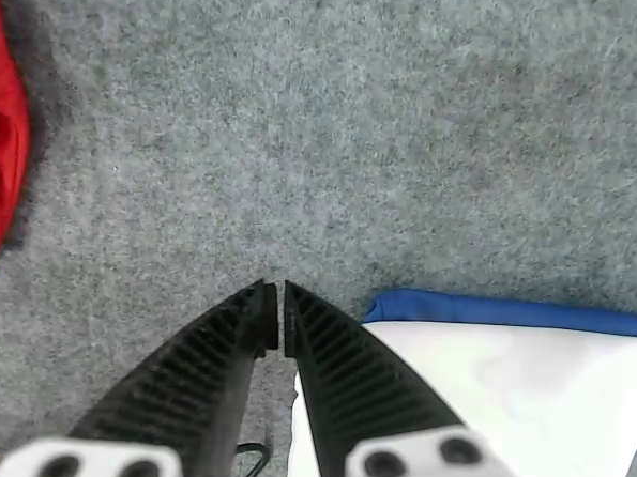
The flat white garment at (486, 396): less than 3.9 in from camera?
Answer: No
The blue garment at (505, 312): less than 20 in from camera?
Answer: Yes
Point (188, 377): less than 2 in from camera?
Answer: No
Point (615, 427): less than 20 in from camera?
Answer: Yes
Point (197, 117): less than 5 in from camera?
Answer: No
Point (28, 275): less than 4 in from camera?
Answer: No
